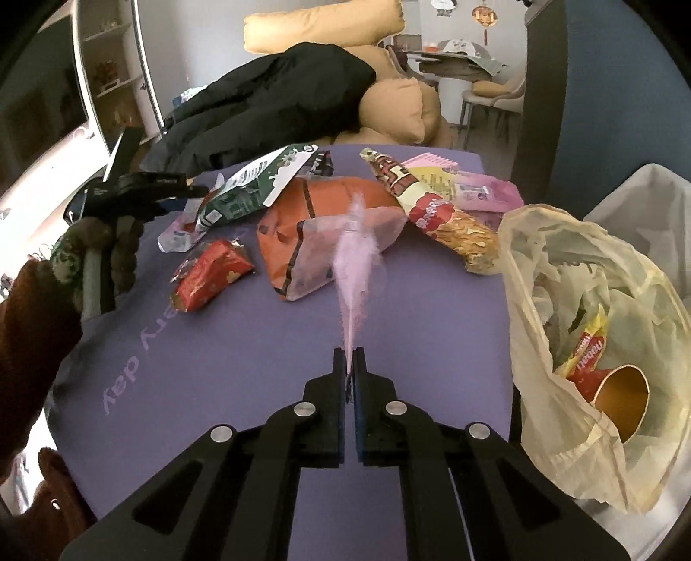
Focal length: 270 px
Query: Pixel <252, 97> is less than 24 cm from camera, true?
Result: no
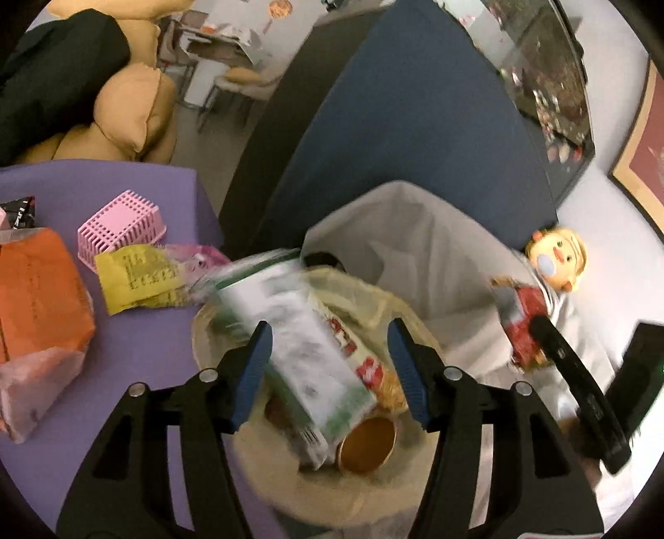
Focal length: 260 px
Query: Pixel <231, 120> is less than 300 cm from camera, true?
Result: yes
